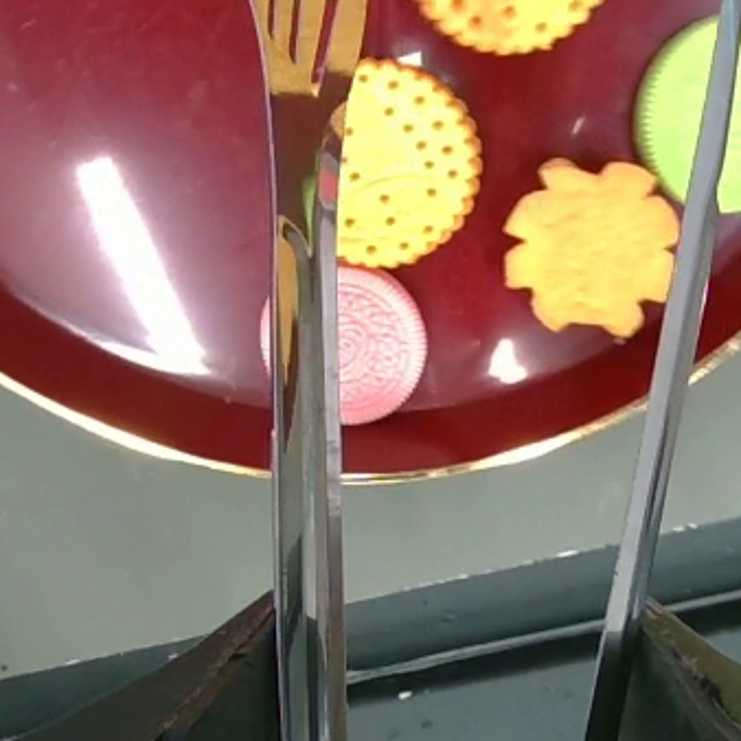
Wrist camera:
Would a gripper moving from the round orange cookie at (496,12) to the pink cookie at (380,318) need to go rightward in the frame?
no

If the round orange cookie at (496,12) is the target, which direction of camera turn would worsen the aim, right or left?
left

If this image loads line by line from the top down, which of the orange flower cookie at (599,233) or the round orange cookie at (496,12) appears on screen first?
the round orange cookie

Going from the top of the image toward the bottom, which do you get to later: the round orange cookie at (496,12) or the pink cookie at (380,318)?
the pink cookie

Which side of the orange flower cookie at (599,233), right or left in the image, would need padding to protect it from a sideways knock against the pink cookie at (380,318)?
left

